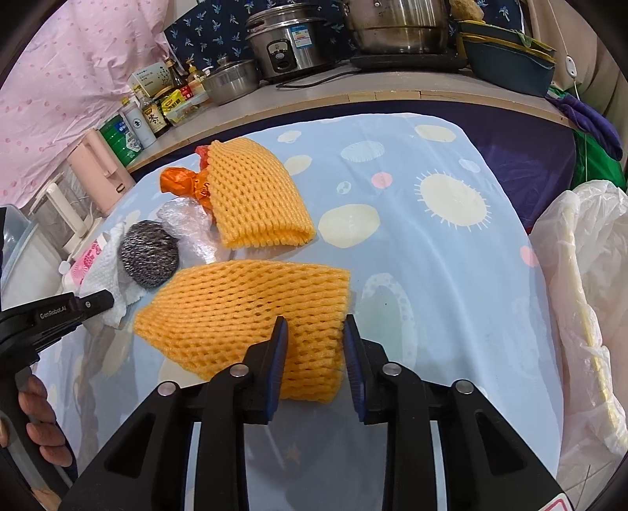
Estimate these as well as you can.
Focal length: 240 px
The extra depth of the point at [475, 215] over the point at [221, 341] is 4 centimetres.
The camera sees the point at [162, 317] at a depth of 12 centimetres.
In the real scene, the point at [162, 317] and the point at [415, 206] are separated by 19 centimetres, point to point.
